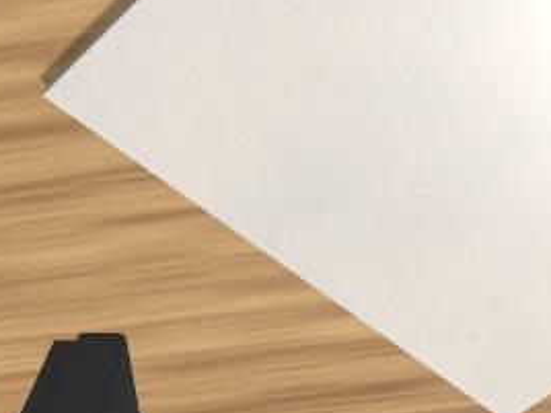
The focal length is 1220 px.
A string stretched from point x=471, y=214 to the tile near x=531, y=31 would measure 36 millimetres.
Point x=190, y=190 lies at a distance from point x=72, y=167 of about 20 millimetres.
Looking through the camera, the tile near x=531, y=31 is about 178 millimetres away.
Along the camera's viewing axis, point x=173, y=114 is 193 millimetres out.
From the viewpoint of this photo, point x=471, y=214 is 201 millimetres away.
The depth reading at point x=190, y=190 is 203 millimetres.
